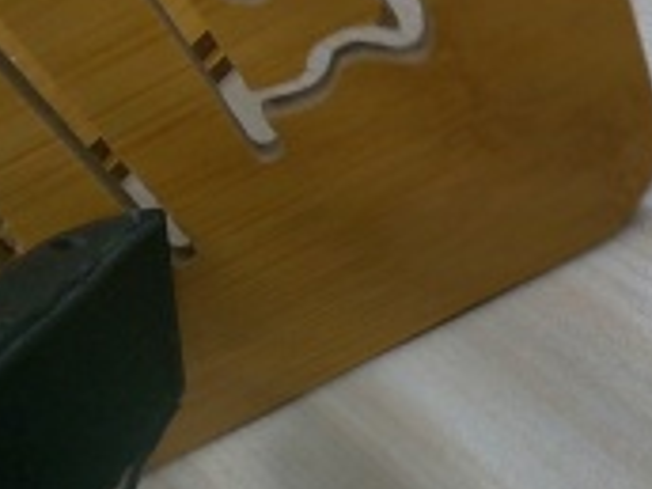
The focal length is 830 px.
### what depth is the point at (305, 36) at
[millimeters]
76

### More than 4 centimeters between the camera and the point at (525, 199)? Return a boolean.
true

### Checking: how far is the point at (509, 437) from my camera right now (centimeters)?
10.5

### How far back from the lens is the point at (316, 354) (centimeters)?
10.7

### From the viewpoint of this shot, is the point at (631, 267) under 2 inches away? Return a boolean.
false

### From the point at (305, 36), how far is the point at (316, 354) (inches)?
1.8

